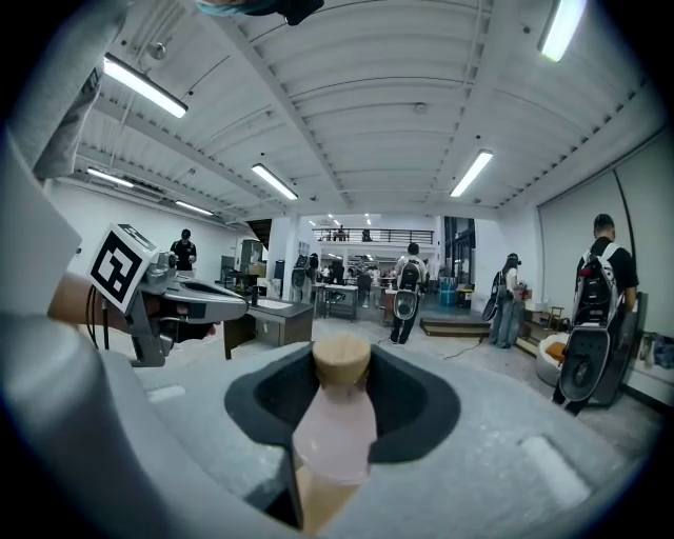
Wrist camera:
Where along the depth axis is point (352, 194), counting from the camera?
~11.8 ft
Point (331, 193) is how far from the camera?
~11.8 ft
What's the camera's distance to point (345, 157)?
~7.6 ft
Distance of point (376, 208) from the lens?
~12.8 ft
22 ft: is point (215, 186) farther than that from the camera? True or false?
false
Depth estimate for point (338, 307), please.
~13.7 ft
